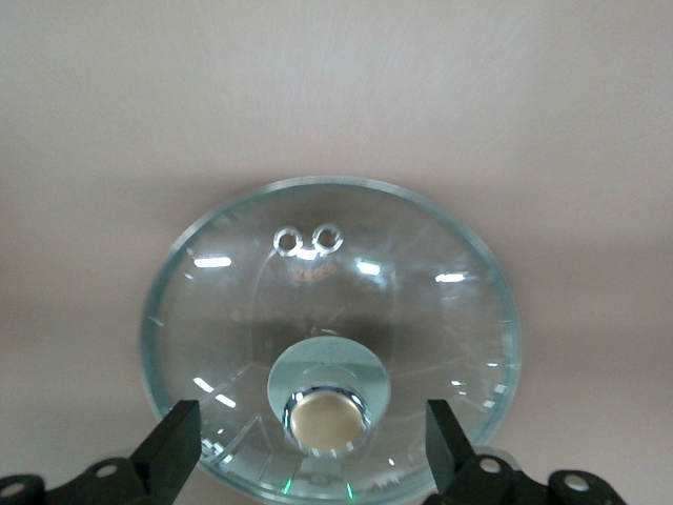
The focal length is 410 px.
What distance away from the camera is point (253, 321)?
0.260 m

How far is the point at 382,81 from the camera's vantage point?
21.7cm

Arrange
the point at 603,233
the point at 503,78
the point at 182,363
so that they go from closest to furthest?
the point at 503,78
the point at 603,233
the point at 182,363

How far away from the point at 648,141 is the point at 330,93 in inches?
7.11

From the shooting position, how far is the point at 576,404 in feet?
0.922

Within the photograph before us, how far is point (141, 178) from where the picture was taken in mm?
233

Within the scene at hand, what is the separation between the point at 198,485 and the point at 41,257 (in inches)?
7.63

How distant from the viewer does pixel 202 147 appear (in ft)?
0.747

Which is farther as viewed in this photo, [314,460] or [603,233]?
[314,460]

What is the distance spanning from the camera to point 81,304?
0.841ft

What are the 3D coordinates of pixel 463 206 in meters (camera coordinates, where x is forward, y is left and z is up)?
(0.239, -0.072, 0.029)

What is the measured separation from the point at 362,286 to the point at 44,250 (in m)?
0.195

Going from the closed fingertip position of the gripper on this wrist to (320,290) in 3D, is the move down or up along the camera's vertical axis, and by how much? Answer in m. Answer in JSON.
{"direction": "up", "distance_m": 0.041}

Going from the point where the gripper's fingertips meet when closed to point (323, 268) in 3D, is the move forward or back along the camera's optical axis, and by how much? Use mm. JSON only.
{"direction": "forward", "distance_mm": 85}

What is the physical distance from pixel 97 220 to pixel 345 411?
182 mm

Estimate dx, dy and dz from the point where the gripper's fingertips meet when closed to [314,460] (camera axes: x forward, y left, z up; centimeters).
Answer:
(12.8, 0.8, -8.4)

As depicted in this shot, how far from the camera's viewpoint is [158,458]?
0.383 ft

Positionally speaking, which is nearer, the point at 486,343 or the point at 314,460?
the point at 486,343

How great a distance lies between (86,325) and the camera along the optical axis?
0.261 meters

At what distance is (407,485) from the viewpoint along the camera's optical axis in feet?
0.982

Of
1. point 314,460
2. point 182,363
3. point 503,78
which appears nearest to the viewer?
point 503,78

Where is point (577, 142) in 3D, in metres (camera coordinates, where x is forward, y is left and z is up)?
(0.228, -0.134, 0.065)

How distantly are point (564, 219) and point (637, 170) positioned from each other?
0.048 m

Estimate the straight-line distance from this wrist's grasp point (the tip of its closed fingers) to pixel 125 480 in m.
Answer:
0.077

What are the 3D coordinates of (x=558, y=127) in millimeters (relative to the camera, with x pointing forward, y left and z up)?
(225, -122, 72)

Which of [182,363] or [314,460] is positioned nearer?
[182,363]

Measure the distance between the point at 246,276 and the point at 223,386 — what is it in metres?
0.082
